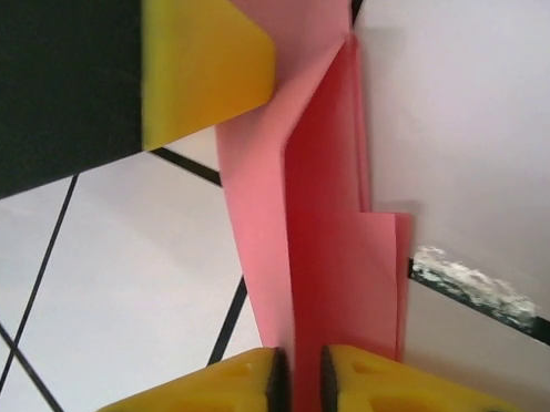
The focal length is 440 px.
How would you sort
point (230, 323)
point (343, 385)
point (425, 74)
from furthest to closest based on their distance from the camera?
1. point (230, 323)
2. point (425, 74)
3. point (343, 385)

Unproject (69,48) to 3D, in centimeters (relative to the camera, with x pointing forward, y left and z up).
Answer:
(7.3, 3.4, 2.6)

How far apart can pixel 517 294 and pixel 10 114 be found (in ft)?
0.306

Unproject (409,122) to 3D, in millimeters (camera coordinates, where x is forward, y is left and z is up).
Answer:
(97, -30, 19)

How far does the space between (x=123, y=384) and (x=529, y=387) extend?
116 mm

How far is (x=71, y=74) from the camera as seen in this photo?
0.243 ft

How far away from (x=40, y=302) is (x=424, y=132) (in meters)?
0.161

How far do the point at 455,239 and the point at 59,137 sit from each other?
0.250 ft

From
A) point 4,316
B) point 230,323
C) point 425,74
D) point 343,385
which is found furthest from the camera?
point 4,316

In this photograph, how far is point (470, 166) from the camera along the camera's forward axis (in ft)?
0.287

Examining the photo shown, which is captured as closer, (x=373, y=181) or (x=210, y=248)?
(x=373, y=181)

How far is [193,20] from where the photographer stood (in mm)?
82

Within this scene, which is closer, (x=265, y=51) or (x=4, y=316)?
(x=265, y=51)

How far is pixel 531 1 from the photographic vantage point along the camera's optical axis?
85 millimetres

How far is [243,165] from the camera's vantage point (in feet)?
0.391

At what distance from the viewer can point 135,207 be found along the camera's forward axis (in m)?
0.151

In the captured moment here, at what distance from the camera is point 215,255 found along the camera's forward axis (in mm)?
125

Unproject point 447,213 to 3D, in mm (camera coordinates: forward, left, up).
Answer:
(89, -36, -1)

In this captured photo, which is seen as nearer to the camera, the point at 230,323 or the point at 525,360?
the point at 525,360

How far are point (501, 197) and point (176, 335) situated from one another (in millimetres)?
95

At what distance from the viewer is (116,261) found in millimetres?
152

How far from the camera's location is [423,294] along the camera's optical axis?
89 millimetres

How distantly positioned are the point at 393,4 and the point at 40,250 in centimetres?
16.4
